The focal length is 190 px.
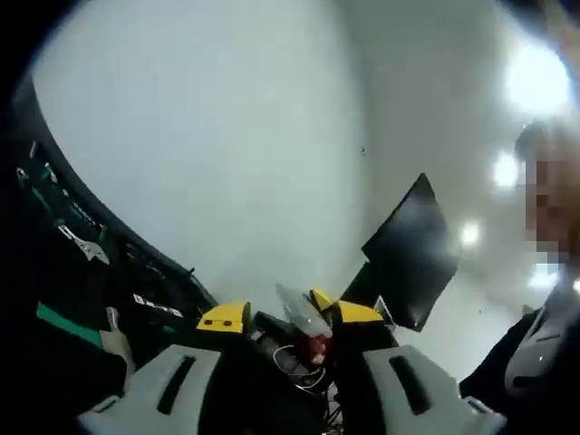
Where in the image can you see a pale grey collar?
[543, 319]

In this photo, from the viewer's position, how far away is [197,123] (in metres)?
0.517

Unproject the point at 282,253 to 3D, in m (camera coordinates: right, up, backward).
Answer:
(-0.065, -0.218, -1.136)

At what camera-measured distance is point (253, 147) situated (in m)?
0.741

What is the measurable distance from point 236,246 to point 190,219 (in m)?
0.278

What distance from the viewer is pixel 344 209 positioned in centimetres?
158.7

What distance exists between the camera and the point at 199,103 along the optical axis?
0.491 m

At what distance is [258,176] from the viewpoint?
0.819 meters

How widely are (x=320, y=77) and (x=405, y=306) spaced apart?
47.74 inches

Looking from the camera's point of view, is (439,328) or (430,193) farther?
(439,328)

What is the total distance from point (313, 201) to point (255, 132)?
0.617m

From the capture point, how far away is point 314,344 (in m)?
0.276

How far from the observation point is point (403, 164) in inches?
62.24

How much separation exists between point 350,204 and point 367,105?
0.932 m

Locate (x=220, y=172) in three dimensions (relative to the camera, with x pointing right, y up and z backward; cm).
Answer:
(-26.9, 16.5, -66.6)

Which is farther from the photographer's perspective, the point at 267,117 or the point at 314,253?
the point at 314,253

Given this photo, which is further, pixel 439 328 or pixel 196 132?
pixel 439 328

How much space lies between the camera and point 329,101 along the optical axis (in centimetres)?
101.2
